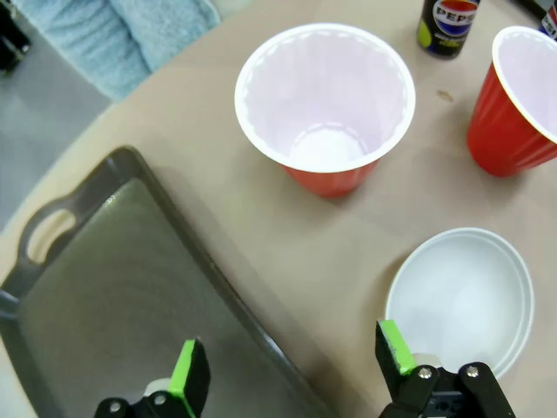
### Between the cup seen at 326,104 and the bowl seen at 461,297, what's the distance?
about 18.4 cm

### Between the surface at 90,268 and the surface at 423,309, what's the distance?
about 27.8 cm

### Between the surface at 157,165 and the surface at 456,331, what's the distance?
about 28.8 cm

